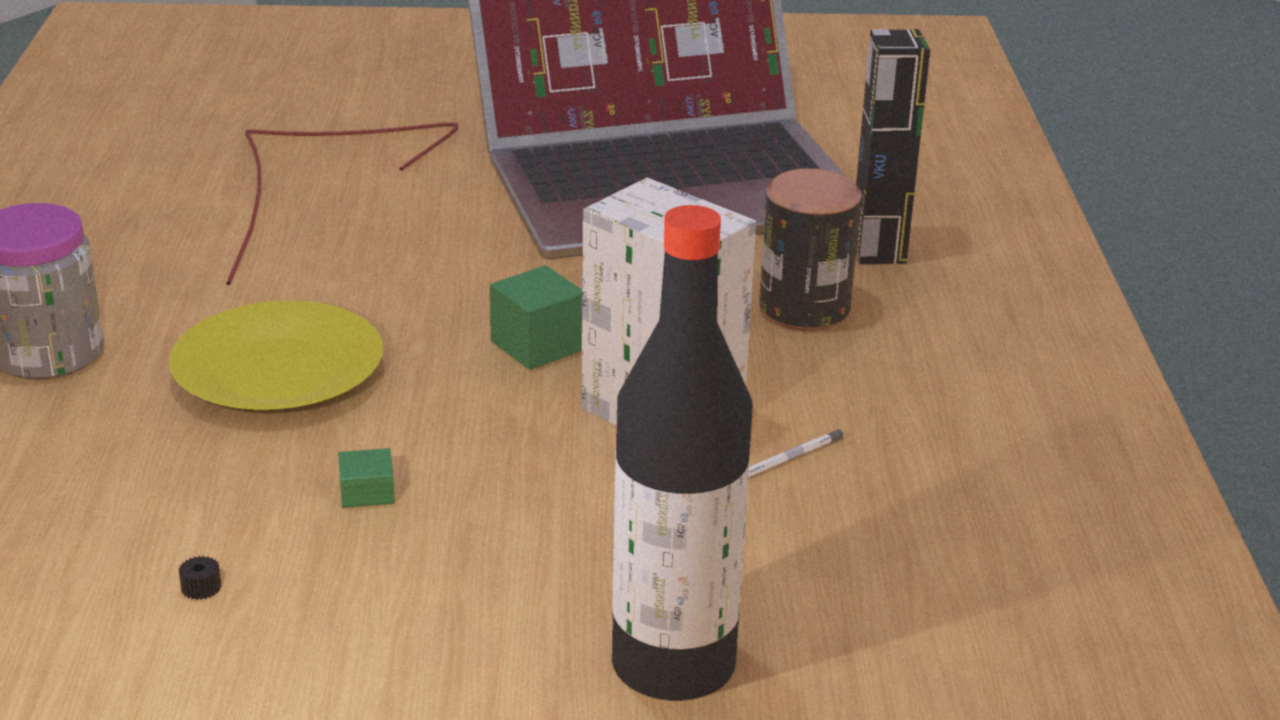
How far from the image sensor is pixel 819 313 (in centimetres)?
146.8

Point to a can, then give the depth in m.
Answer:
(809, 248), 1.437 m

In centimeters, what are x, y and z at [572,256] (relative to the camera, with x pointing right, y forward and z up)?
(-5.7, 157.5, 8.7)

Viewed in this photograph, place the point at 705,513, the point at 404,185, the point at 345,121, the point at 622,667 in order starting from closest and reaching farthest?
the point at 705,513
the point at 622,667
the point at 404,185
the point at 345,121

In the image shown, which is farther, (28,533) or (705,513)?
(28,533)

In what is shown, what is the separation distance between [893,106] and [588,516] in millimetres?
459

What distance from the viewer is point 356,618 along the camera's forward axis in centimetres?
116.3

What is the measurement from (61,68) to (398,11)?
0.37 metres

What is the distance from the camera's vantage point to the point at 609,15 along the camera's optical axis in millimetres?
1757

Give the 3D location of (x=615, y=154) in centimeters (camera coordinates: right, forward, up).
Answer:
(-2.3, 172.0, 18.9)

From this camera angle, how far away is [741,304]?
4.275 feet

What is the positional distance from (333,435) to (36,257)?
248 millimetres

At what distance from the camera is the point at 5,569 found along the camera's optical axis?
3.925 ft

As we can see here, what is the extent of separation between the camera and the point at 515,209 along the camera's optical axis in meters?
1.65

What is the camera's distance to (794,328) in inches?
58.20

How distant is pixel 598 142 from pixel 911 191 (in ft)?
1.10

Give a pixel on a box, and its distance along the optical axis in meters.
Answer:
(890, 143), 1.518 meters

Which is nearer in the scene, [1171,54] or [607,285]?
[607,285]

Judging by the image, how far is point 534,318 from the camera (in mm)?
1396
